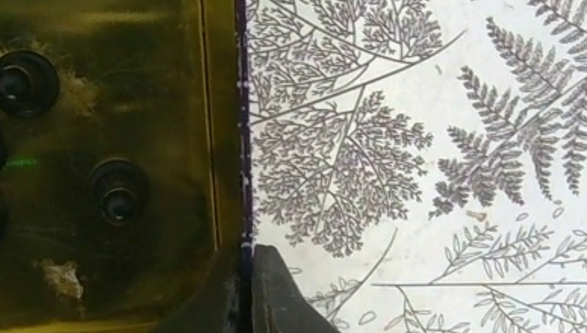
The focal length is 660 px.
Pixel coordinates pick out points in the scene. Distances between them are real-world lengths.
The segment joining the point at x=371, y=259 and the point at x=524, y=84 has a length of 3.3 inches.
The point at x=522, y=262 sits 10.3 inches from the camera.
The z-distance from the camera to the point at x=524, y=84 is 9.4 inches.
